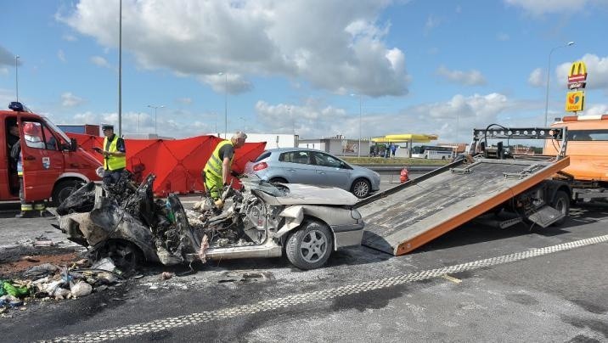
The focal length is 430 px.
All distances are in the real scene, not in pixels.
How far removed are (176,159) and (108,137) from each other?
403 centimetres

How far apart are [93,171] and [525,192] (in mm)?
8545

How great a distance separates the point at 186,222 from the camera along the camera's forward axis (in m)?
5.04

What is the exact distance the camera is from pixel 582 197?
956 cm

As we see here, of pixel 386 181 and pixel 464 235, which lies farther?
pixel 386 181

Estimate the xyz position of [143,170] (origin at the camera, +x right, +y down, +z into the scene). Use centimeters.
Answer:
(-418, -3, 1120)

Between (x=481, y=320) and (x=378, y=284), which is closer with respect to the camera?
(x=481, y=320)

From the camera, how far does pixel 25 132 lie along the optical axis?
8.43 meters

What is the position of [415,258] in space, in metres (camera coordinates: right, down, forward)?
(1.55, 1.21, 5.99)

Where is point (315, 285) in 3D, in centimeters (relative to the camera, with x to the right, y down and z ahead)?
(13, 127, 479)

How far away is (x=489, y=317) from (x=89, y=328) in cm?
354

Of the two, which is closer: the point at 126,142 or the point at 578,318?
the point at 578,318

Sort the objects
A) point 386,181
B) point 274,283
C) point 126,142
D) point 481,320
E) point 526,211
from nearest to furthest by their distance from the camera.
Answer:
point 481,320
point 274,283
point 526,211
point 126,142
point 386,181

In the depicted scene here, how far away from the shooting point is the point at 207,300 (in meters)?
4.27

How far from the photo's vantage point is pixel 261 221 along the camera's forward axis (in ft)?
17.7

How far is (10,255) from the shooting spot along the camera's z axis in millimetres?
5629

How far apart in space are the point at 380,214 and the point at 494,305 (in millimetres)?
3227

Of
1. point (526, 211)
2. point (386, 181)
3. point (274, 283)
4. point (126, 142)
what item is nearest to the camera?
point (274, 283)

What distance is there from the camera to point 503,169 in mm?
8266

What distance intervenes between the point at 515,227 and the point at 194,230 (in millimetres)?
6251

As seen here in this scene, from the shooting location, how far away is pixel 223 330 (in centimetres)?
362

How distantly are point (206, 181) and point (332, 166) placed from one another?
21.0 feet

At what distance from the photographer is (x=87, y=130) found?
106ft
